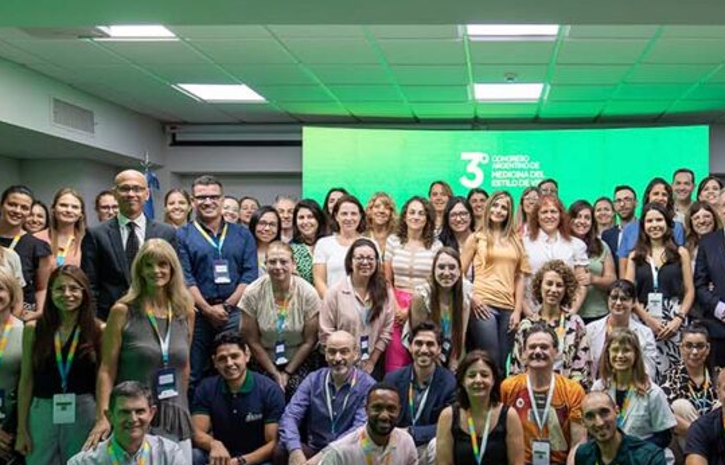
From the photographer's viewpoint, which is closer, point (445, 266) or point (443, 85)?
point (445, 266)

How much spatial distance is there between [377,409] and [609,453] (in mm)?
1055

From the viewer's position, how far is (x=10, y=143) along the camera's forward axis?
8.02 metres

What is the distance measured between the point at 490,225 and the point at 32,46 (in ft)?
14.0

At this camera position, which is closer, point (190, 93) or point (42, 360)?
point (42, 360)

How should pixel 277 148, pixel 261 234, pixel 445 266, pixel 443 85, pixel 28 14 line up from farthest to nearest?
1. pixel 277 148
2. pixel 443 85
3. pixel 261 234
4. pixel 445 266
5. pixel 28 14

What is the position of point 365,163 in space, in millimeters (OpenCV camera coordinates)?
(109, -838, 8412)

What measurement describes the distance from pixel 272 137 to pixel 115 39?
142 inches

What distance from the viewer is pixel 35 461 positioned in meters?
3.29

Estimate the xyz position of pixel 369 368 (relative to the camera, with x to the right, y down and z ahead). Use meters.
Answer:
(0.07, 0.77, 3.79)

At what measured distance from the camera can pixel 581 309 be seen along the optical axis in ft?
13.7

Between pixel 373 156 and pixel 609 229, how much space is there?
376cm

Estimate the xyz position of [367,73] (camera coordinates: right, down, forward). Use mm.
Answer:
(115, -1542, 6704)

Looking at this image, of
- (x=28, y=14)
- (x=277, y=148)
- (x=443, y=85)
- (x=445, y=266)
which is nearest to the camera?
(x=28, y=14)

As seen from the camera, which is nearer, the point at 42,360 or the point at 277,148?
the point at 42,360

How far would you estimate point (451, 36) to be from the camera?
5431mm

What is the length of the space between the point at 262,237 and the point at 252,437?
5.67ft

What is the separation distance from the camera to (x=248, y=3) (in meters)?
2.84

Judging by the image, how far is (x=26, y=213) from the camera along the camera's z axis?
4664 millimetres

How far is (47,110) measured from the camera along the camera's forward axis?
7422 millimetres

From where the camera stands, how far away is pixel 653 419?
9.82 feet

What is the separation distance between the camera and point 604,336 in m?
3.61

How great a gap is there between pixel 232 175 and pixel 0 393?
21.6ft
